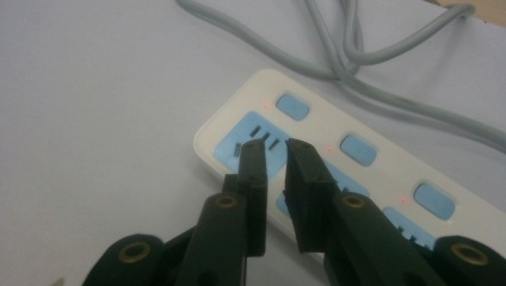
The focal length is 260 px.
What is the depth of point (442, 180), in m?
0.128
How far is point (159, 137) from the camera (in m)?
0.174
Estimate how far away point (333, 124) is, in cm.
14.1
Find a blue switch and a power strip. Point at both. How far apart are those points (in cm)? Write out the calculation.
Blue switch: at (290, 104), depth ≈ 14.7 cm
Power strip: at (275, 111), depth ≈ 14.6 cm
Difference in the image plane ≈ 1.0 cm
Depth difference = 14.7 - 14.6 = 0.1 cm
Straight-line distance = sqrt(difference in the image plane^2 + depth difference^2) = sqrt(1.0^2 + 0.1^2) = 1.0 cm
